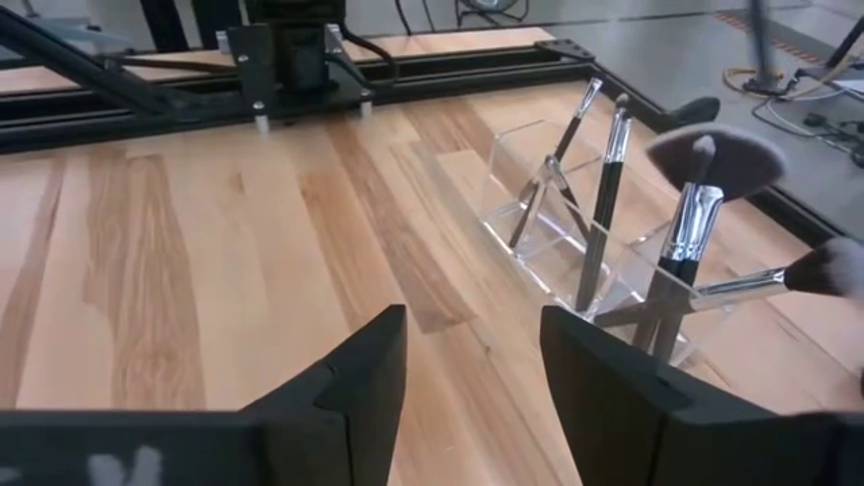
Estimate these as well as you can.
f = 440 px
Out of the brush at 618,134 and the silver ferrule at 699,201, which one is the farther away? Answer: The farther one is the brush.
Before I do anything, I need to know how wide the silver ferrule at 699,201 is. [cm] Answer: About 2.2 centimetres across.
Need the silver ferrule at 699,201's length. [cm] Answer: 4.4 centimetres or so.
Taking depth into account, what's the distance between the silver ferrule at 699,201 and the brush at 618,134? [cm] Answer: I get 7.3 centimetres.
